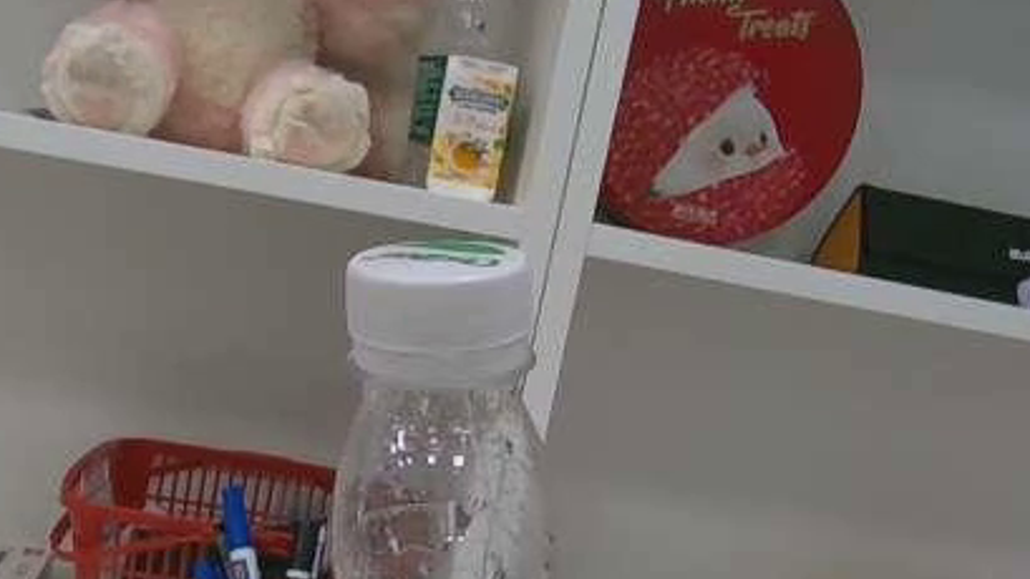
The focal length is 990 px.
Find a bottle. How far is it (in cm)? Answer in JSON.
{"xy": [467, 76], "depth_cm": 56.9}
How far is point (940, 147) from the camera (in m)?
0.79
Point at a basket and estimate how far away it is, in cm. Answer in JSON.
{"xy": [114, 539], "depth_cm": 64.4}
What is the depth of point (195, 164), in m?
0.53
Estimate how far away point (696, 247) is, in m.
0.56
